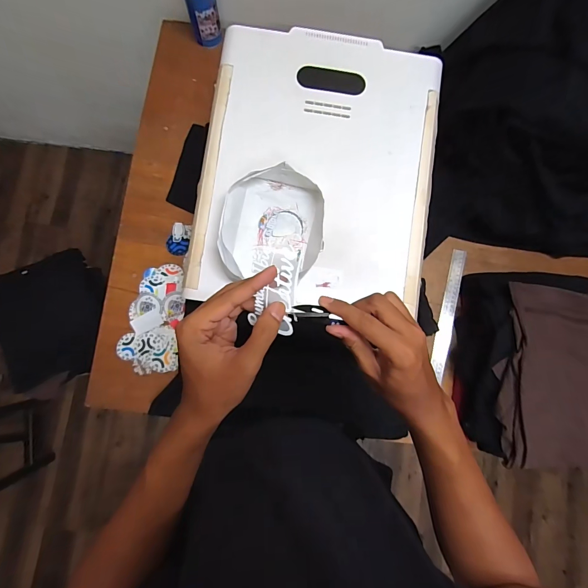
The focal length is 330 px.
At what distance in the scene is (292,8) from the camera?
2.454 ft

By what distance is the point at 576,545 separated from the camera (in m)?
1.42

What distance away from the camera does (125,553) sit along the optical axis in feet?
0.96

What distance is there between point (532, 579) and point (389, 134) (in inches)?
24.60

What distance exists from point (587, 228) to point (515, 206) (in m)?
0.17

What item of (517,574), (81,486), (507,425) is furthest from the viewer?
(81,486)

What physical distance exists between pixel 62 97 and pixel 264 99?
5.247 feet

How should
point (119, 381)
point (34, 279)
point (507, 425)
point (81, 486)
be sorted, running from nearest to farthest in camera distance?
point (507, 425) → point (119, 381) → point (34, 279) → point (81, 486)

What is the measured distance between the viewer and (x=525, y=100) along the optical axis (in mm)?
513

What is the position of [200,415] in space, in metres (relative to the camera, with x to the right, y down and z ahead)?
(-0.082, 0.106, 0.286)

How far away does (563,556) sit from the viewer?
55.44 inches

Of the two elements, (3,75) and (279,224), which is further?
(3,75)

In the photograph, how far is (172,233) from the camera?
0.71 m

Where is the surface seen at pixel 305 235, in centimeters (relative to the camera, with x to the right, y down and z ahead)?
(1.9, -9.8, 55.2)

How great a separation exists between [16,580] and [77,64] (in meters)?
2.24

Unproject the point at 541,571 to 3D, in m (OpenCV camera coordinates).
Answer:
(1.078, 1.207, 1.420)

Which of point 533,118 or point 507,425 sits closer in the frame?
point 533,118

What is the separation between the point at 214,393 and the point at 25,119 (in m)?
2.01

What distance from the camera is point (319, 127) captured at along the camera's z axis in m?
0.58

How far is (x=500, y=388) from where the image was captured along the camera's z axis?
591 millimetres

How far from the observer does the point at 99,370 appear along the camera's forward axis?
2.177ft

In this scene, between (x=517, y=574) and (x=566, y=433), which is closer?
(x=517, y=574)

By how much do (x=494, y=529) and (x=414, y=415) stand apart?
0.505 ft
